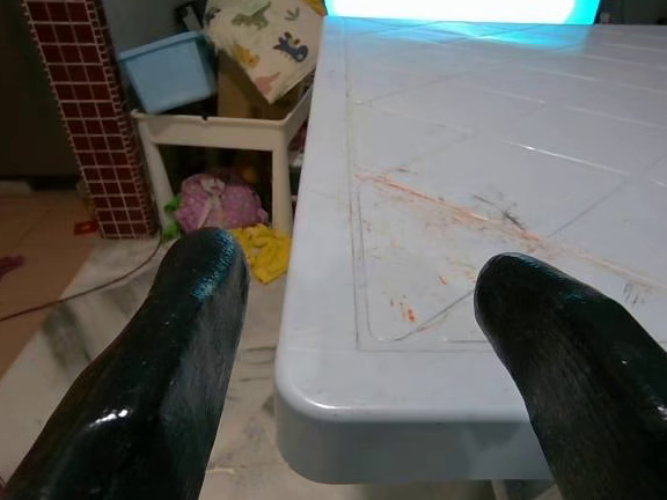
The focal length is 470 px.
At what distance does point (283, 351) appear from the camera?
180 mm

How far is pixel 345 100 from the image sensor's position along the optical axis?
430mm

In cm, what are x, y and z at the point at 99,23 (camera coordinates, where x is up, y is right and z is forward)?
(55.3, -57.3, 113.6)

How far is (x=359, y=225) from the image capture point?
25.3cm

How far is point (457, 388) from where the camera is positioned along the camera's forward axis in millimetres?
166

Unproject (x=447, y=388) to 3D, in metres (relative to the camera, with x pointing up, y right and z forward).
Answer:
(-0.049, 0.040, 0.166)

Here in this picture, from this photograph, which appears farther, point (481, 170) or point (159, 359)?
point (481, 170)

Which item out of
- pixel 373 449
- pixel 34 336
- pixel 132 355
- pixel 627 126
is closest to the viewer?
pixel 132 355

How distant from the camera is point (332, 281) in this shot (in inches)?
8.40

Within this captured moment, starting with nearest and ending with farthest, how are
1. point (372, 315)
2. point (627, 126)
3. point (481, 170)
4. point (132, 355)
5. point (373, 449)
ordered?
1. point (132, 355)
2. point (373, 449)
3. point (372, 315)
4. point (481, 170)
5. point (627, 126)

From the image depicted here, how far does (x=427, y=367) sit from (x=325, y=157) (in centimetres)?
18.8

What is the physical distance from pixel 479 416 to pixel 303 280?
94 millimetres

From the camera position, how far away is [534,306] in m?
0.083

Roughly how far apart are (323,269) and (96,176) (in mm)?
1300

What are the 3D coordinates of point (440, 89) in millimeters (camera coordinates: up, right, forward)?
(161, 107, 466)

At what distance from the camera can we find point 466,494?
0.838 meters

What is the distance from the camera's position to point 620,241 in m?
0.245

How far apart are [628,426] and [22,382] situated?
1.200m

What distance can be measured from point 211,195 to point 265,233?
7.64 inches

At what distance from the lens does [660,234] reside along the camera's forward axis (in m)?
0.251

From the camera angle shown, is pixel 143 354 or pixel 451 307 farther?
pixel 451 307

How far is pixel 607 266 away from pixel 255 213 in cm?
125.0
